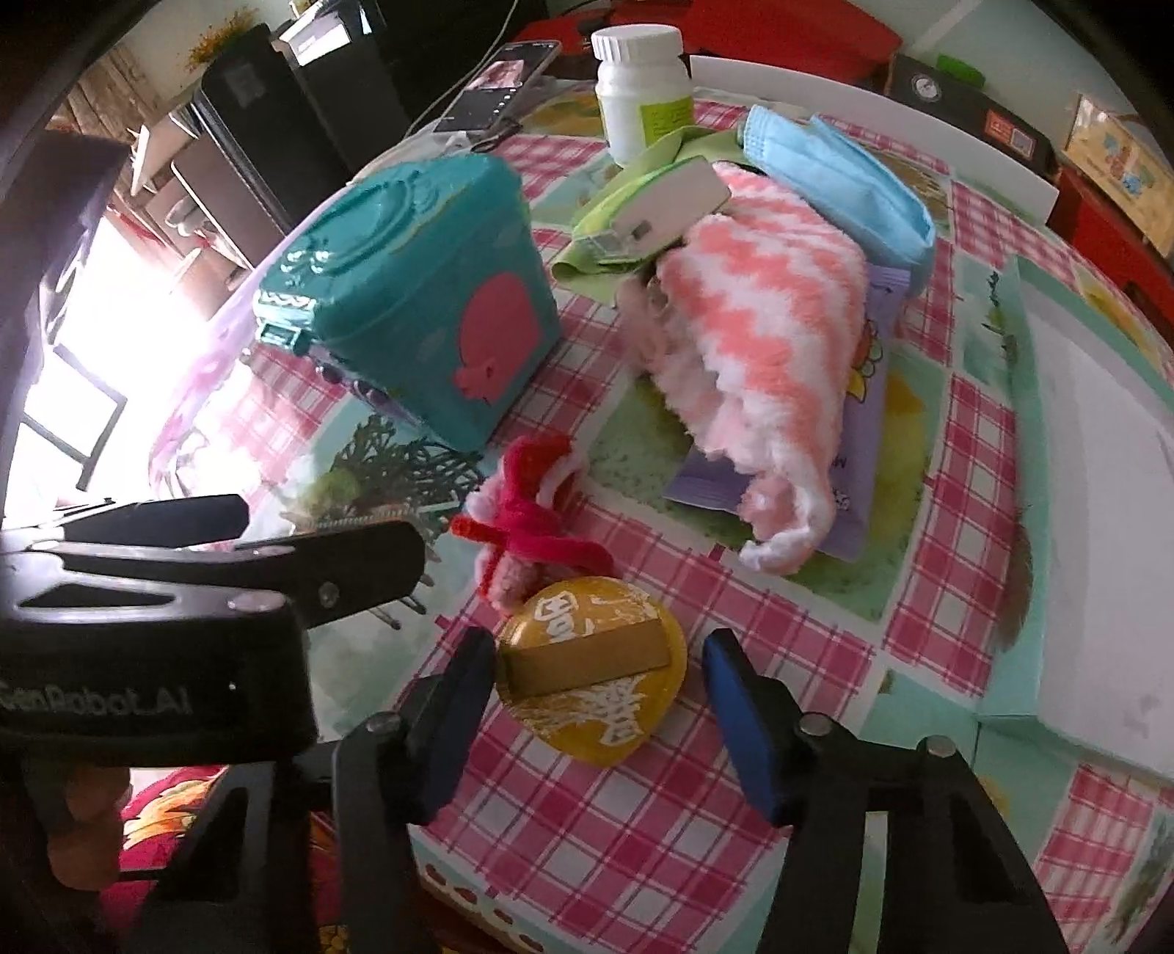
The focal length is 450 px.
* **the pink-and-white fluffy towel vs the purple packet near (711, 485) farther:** purple packet
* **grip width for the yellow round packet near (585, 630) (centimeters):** 4.8
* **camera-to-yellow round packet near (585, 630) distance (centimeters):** 11.5
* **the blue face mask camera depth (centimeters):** 11.2
